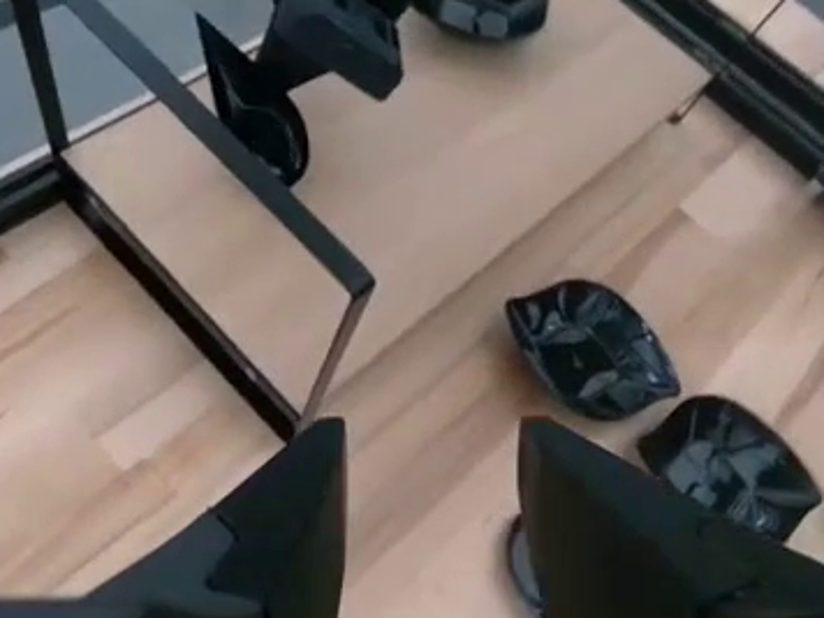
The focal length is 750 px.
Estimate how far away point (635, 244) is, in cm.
51.0
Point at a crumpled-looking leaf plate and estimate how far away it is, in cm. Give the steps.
Position in the image: (591, 348)
Endpoints: (559, 283), (626, 417)
Apparent size = √((626 − 559)² + (417 − 283)²) = 150 px
Real size ≈ 8.7 cm
Distance = focal length × real size / apparent size = 750 × 8.7 / 150 = 43.5 cm
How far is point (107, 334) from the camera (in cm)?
40.8
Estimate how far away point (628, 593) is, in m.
0.072
